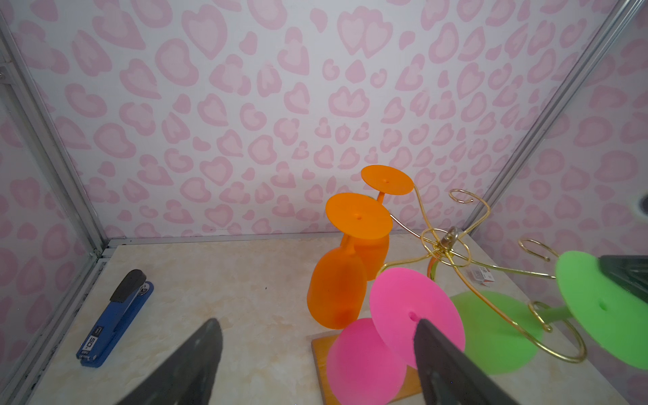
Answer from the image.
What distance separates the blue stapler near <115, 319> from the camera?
40.6 cm.

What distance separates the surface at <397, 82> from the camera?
53.3 cm.

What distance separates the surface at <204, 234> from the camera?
65.0 cm.

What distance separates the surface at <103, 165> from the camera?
49.2 cm.

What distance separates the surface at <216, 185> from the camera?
57.6 cm.

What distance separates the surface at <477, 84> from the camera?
57.6 cm.

